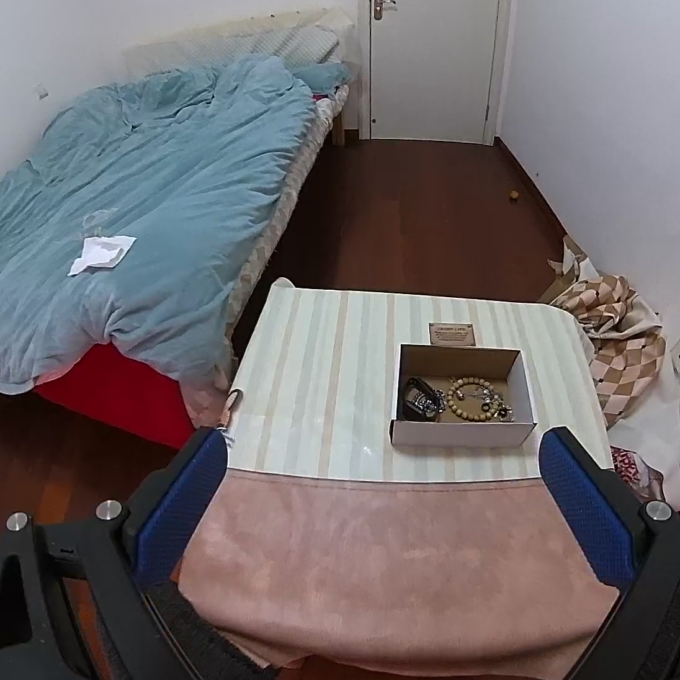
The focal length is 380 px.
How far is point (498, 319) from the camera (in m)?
0.653
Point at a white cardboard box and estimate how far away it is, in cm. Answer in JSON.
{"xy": [434, 363], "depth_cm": 54.3}
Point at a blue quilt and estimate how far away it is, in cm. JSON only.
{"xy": [179, 161], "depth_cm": 84.6}
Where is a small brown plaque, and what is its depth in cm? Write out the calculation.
Position in the image: (455, 335)
Opposite edges: (430, 334), (474, 335)
Span in the image = √((474 − 430)² + (335 − 334)²) = 44 px
Actual span ≈ 7.5 cm
Depth = focal length × actual span / span in the image = 380 × 7.5 / 44 = 64.8 cm
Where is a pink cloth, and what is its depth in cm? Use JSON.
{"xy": [465, 579], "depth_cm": 36.3}
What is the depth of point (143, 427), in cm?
70.0
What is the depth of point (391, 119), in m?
2.312
